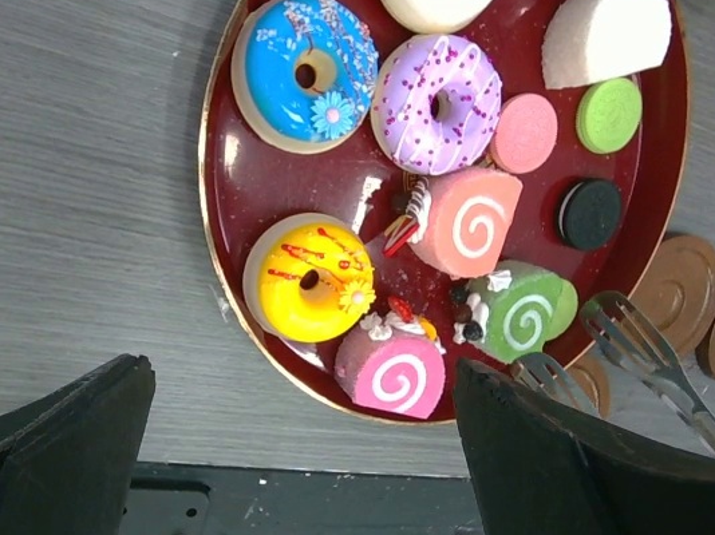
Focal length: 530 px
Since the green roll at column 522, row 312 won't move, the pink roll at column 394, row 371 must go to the right in the image to meet it.
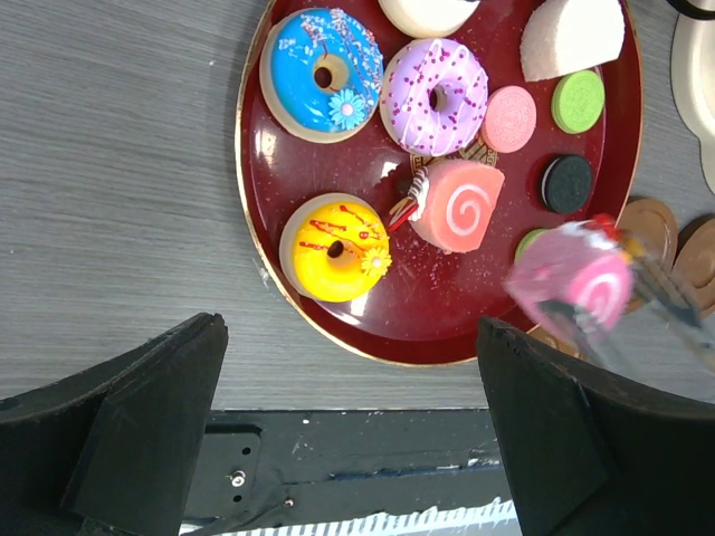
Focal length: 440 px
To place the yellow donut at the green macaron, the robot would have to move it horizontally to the right in the image.
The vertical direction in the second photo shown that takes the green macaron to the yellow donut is down.
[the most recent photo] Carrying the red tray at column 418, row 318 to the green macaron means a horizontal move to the right in the frame.
